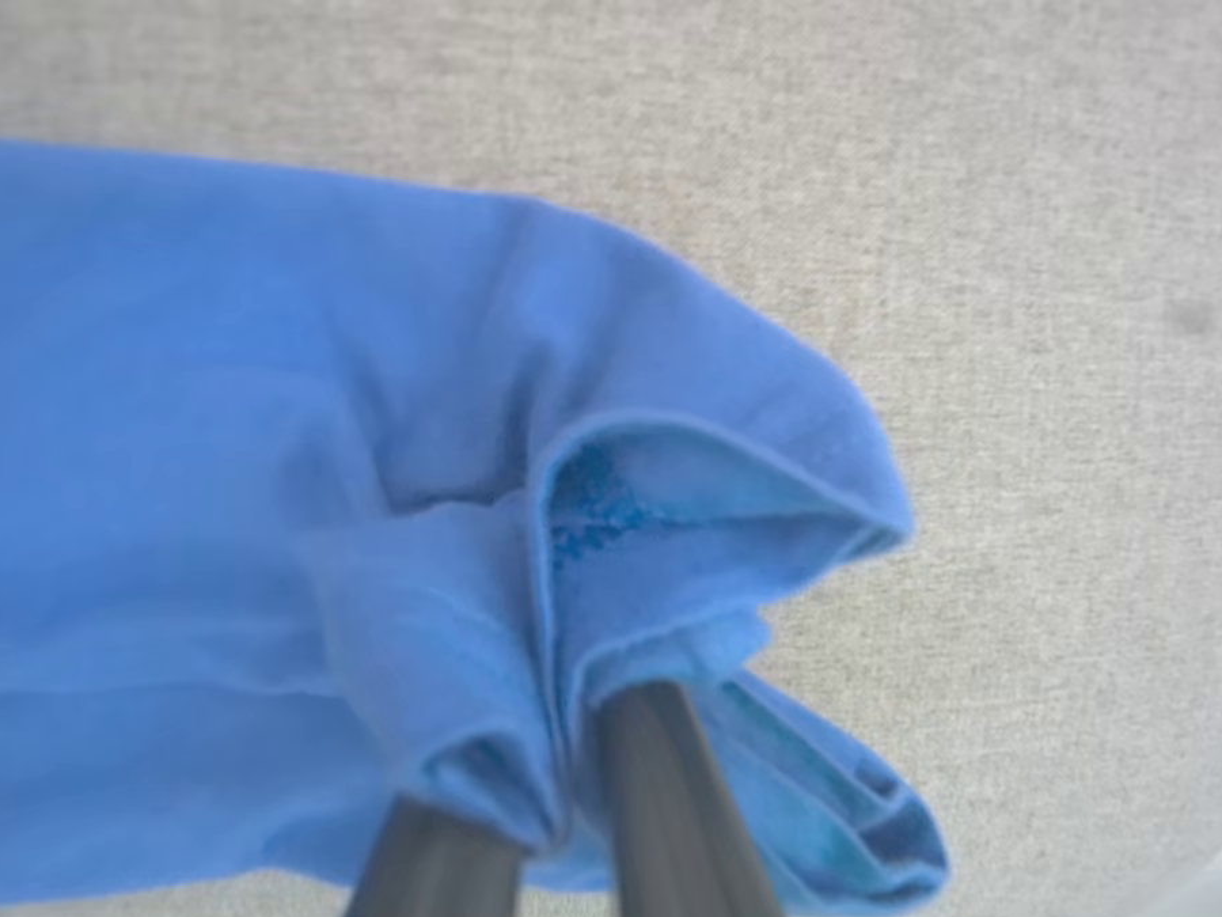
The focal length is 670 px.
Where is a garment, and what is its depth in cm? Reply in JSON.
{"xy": [79, 476], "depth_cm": 10.8}
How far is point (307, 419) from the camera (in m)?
0.110
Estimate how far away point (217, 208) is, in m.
0.104
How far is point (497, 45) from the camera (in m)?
0.115
